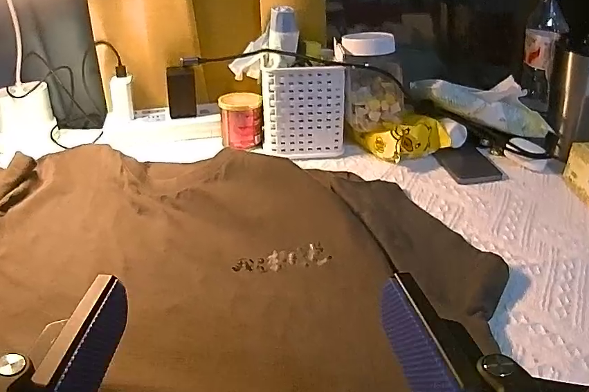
To centre the white textured cloth seen at (x=572, y=316) by trimming the frame, which side should I trim, left or right?
=> left
Would the white textured cloth seen at (x=572, y=316) be on the right or left hand side of a person facing the camera head-on?
=> left
